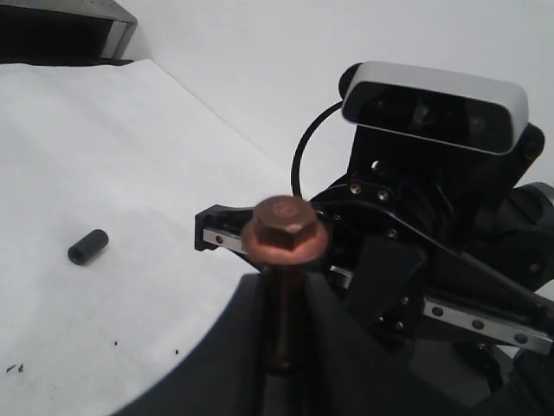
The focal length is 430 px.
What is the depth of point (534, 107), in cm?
62.2
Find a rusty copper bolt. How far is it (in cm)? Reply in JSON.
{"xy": [283, 234], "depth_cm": 8.9}
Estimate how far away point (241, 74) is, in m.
0.75
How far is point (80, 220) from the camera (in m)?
0.40
